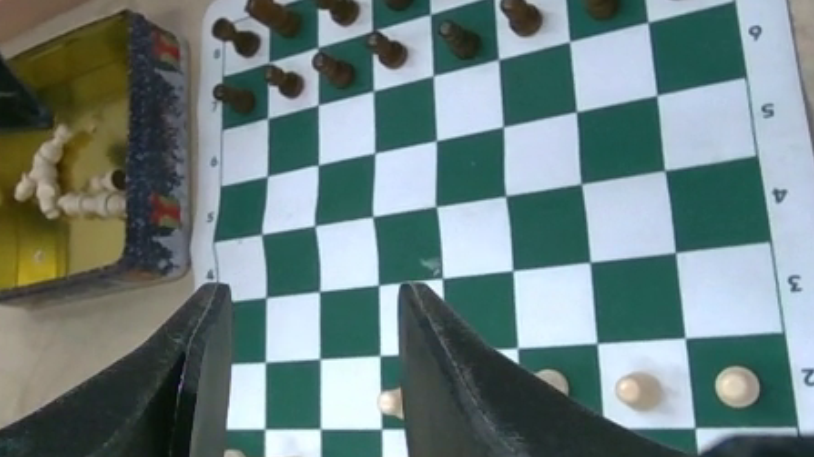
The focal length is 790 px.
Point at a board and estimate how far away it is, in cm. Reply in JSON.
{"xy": [567, 177], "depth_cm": 37.5}
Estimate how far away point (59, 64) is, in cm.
56.4
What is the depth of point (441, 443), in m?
0.09
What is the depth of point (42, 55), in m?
0.55
